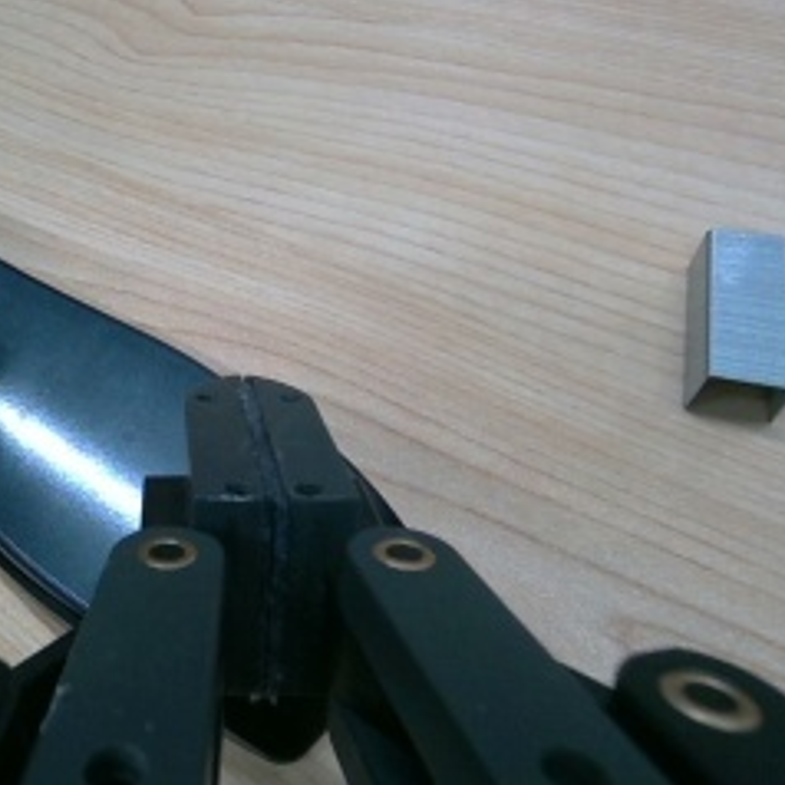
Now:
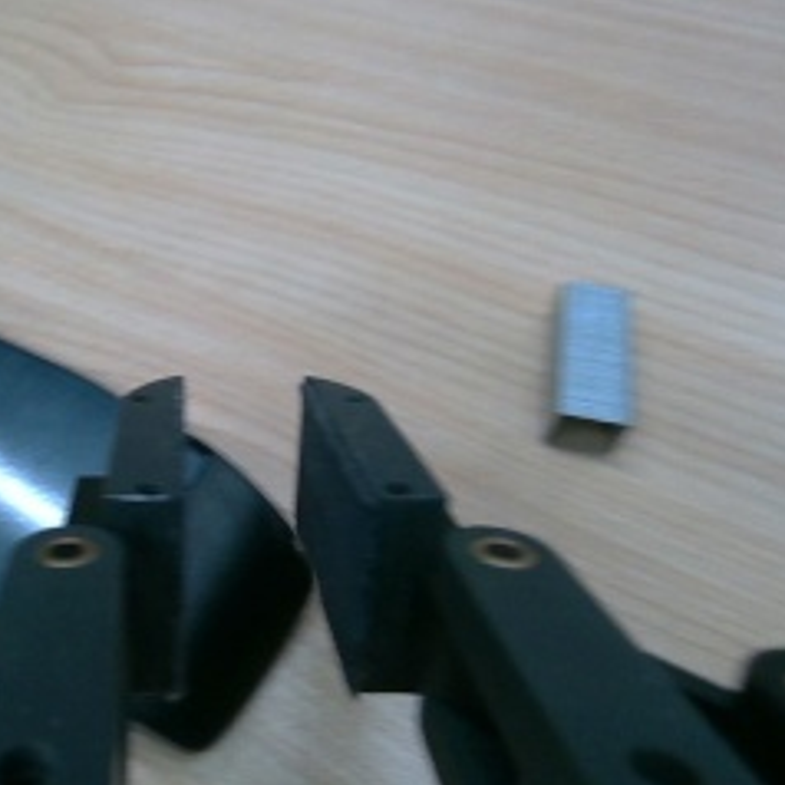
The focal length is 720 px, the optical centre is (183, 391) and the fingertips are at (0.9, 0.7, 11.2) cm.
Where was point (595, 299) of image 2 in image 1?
[745, 248]
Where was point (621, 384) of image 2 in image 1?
[779, 343]
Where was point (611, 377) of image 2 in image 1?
[768, 335]
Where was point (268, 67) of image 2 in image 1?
[359, 10]
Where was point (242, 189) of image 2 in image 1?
[333, 139]
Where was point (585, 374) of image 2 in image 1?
[735, 331]
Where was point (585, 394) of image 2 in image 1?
[737, 354]
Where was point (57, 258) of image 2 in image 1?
[137, 215]
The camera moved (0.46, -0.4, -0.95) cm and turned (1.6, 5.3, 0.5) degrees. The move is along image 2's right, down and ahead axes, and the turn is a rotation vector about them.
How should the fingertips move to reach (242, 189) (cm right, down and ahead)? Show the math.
In image 1: (333, 139)
Lens distortion: small
Corrected for the turn = (333, 139) rotated by (-1.6, -5.3, -0.5) degrees = (262, 164)
Parallax in y = 164 - 189 = -25 px
Pixels from centre = 164 - 391 = -227 px
Depth = (focal length * move down - pixels from centre * move ahead) / parallax = (720 * (-0.4) - (-227) * (-0.95)) / (-25) = (-288 - 215.65) / (-25) = -503.65 / (-25) = 20.1 cm
Right of the camera = (x - centre x) * depth / focal length = (242 - 183) * 20.1 / 720 = 1.6 cm
Down from the camera = (y - centre y) * depth / focal length = (189 - 391) * 20.1 / 720 = -5.6 cm
Offset = (right, down, depth) - fingertips = (1.6, -5.6, 20.1) - (0.9, 0.7, 11.2) = (0.7, -6.3, 8.9) cm
Is that point where the fingertips would close? no
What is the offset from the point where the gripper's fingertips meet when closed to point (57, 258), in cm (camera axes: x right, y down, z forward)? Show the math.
In image 1: (137, 215)
Lens distortion: small
Corrected for the turn = (137, 215) rotated by (-1.6, -5.3, -0.5) degrees = (69, 235)
Parallax in y = 235 - 258 = -23 px
Pixels from centre = 235 - 391 = -156 px
Depth = (focal length * move down - pixels from centre * move ahead) / parallax = (720 * (-0.4) - (-156) * (-0.95)) / (-23) = (-288 - 148.2) / (-23) = -436.2 / (-23) = 19.0 cm
Right of the camera = (x - centre x) * depth / focal length = (57 - 183) * 19.0 / 720 = -3.3 cm
Down from the camera = (y - centre y) * depth / focal length = (258 - 391) * 19.0 / 720 = -3.5 cm
Offset = (right, down, depth) - fingertips = (-3.3, -3.5, 19.0) - (0.9, 0.7, 11.2) = (-4.2, -4.2, 7.8) cm
Is that point where the fingertips would close? no
